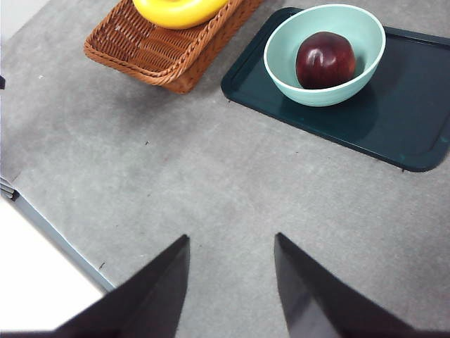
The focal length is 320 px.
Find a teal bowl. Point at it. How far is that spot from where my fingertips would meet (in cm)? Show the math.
Where the fingertips would meet: pixel (233, 244), depth: about 12.3 cm
Teal bowl: pixel (313, 93), depth: about 30.5 cm
Ahead = object depth - fingertip depth = 30.5 - 12.3 = 18.2 cm
Right of the fingertips: about 7.8 cm
Down from the fingertips: about -10.1 cm
Straight-line distance = sqrt(ahead^2 + right^2 + down^2) = sqrt(18.2^2 + 7.8^2 + (-10.1)^2) = 22.2 cm
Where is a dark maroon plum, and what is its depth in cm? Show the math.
Position in the image: (325, 59)
Edges: (296, 60), (355, 60)
Size in the image = 355 - 296 = 59 px
Physical size: about 5.9 cm
Depth = focal length * physical size / size in the image = 320 * 5.9 / 59 = 32.0 cm
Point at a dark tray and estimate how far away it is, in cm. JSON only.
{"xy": [415, 120], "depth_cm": 32.0}
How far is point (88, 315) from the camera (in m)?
0.072
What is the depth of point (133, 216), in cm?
37.2
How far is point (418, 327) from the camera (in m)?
0.247
